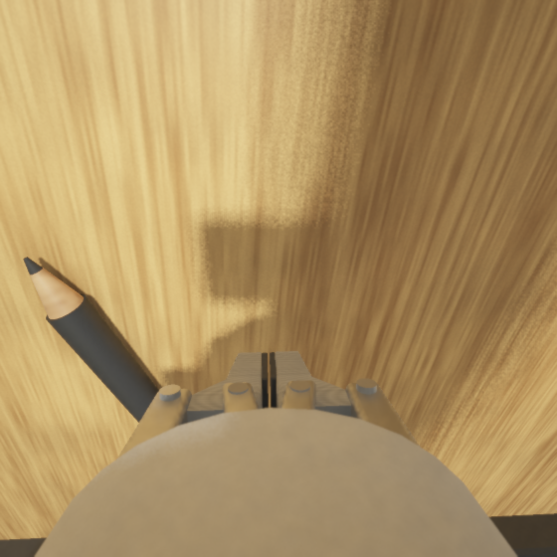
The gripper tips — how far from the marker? 7.0 cm
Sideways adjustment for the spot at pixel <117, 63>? 4.1 cm to the left
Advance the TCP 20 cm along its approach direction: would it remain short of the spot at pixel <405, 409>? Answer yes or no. No
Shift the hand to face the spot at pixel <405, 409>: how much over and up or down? 7.4 cm to the right, then 5.3 cm down
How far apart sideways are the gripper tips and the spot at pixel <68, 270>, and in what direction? 7.3 cm to the left
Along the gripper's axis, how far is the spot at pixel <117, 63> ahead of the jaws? 0.8 cm
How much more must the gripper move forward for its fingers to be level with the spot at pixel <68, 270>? 3.0 cm
